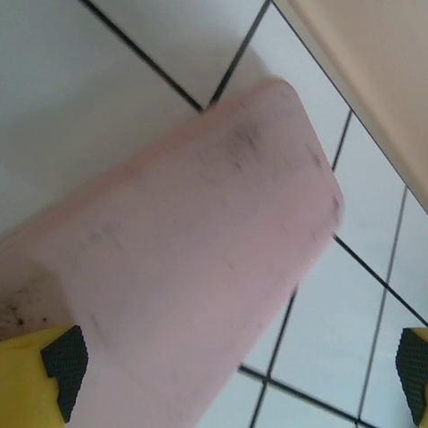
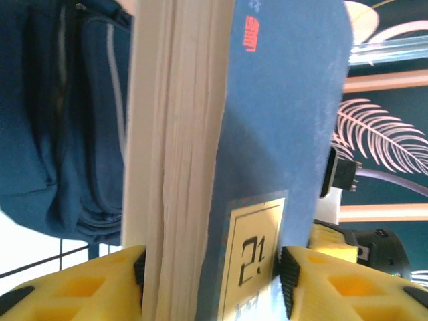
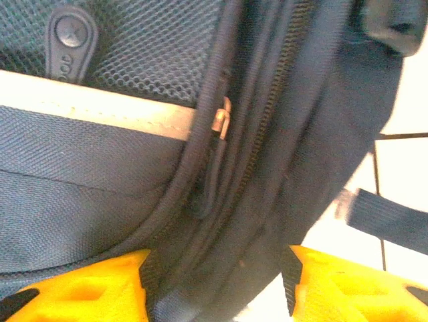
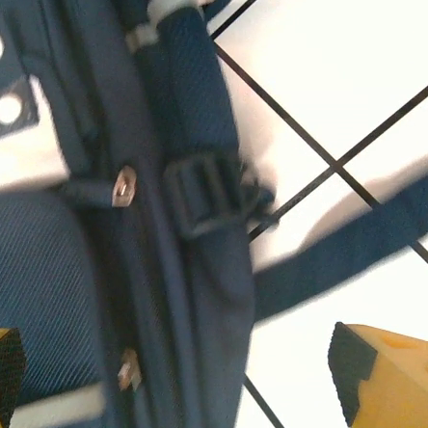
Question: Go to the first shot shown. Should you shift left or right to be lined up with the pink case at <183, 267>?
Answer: It's left for the pink case at <183, 267>.

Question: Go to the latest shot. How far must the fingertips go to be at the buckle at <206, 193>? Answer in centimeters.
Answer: 8.6 centimetres, roughly.

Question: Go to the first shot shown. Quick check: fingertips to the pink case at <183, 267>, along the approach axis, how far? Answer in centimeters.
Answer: The pink case at <183, 267> is 4.9 centimetres ahead.

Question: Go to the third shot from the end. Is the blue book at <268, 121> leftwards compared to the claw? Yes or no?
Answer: no

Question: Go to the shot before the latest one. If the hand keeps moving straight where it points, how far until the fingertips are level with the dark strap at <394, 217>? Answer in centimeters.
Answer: 4.6 centimetres in the pointing direction.

